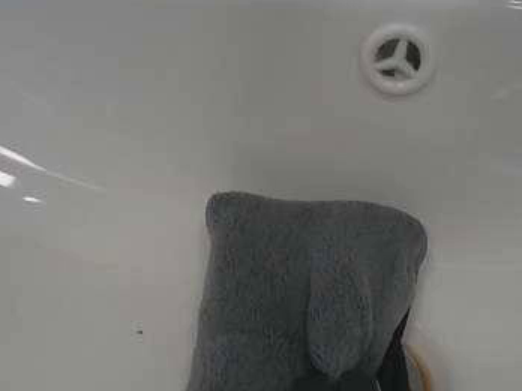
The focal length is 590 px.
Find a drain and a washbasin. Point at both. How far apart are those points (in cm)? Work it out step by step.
Drain: pixel (395, 53), depth ≈ 22.6 cm
Washbasin: pixel (65, 65), depth ≈ 24.2 cm
Gap across the image ≈ 13.5 cm
Depth gap = 24.2 − 22.6 = 1.6 cm
Total distance = √(gap across the image² + depth gap²) = √(13.5² + 1.6²) = 13.6 cm
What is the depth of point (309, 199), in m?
0.26
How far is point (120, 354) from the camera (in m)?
0.25
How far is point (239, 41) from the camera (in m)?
0.23
